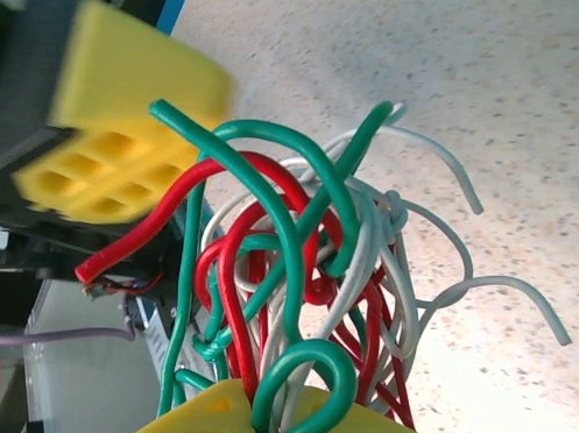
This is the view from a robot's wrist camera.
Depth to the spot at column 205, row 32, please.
Approximately 19.9 inches.
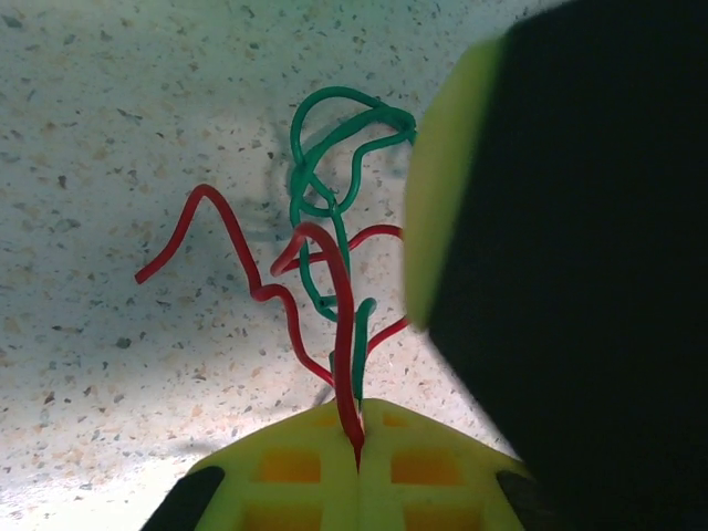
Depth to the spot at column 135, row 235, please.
Approximately 4.9 inches.
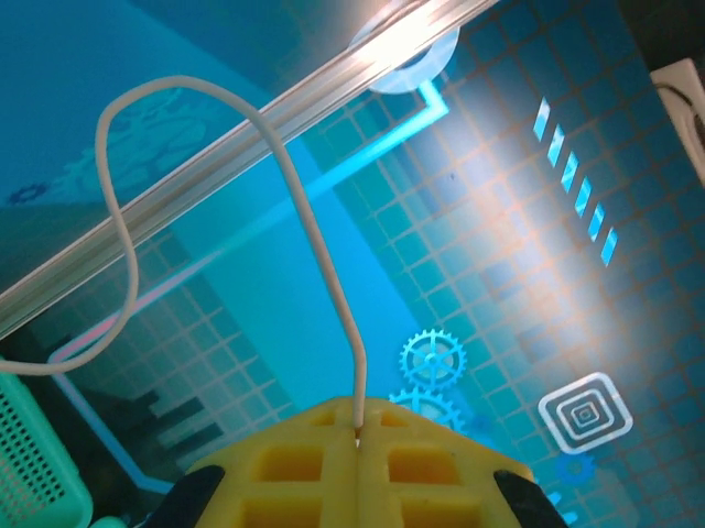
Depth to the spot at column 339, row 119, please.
Approximately 18.4 inches.
